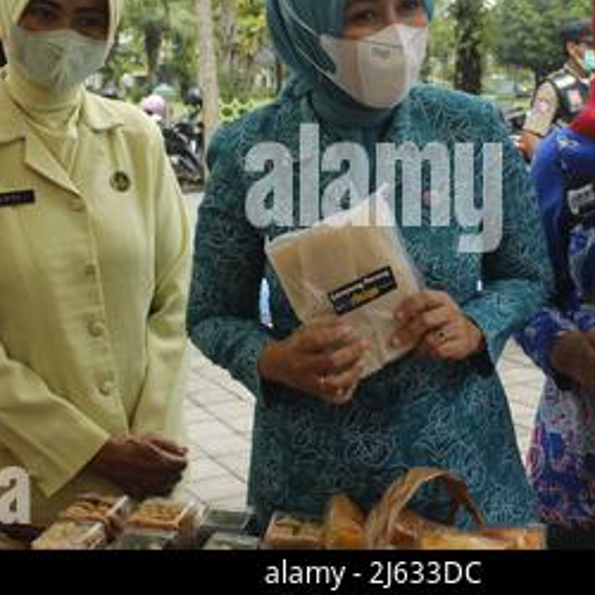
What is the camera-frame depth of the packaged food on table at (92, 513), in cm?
140.5
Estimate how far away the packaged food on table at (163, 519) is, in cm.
137.4
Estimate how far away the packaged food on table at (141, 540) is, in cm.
128.3
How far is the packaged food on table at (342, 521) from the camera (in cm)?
132.0
